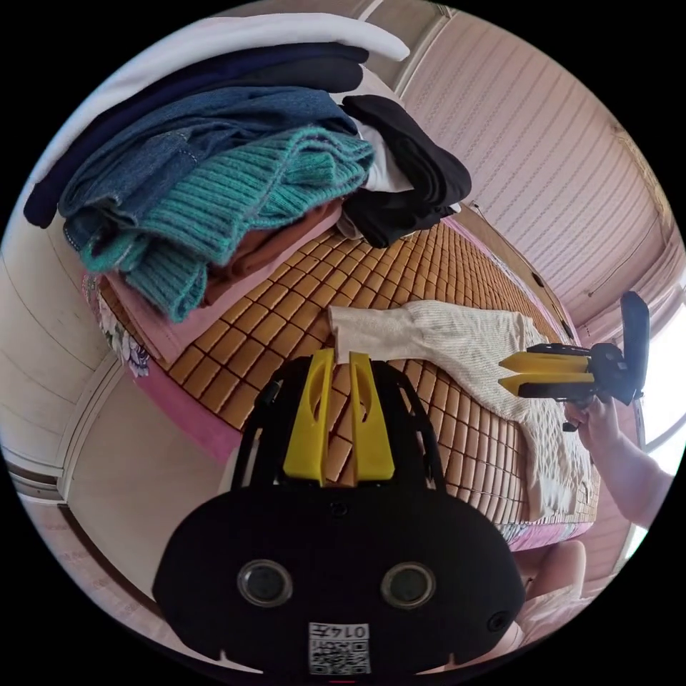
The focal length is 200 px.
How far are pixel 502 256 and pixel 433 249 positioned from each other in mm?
744

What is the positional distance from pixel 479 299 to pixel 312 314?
0.419 meters

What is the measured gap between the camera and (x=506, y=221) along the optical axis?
1.160 meters

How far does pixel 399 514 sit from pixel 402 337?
9.72 inches

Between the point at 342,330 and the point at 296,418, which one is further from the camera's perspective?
the point at 342,330

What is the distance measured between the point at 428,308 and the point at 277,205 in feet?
0.890

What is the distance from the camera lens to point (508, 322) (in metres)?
0.431

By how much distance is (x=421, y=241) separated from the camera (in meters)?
0.461

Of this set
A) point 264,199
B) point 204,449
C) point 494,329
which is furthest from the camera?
point 494,329

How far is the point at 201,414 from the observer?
0.502ft

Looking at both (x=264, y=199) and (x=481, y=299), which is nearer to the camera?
(x=264, y=199)

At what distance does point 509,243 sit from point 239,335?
6.265ft

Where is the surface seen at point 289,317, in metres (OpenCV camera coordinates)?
(-0.069, -0.038, 0.232)

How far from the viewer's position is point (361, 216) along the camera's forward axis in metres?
0.294

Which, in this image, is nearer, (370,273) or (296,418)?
(296,418)

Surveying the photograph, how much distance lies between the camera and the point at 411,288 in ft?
1.115

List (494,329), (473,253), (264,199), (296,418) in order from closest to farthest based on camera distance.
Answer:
(296,418) < (264,199) < (494,329) < (473,253)

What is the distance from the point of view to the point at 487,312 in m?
0.405

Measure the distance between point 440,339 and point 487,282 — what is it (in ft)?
1.316

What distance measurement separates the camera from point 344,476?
173 mm

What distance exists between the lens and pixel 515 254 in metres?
1.037

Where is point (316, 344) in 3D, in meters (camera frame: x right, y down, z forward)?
(-0.035, -0.005, 0.228)

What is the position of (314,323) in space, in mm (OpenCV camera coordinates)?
(-40, -32, 240)
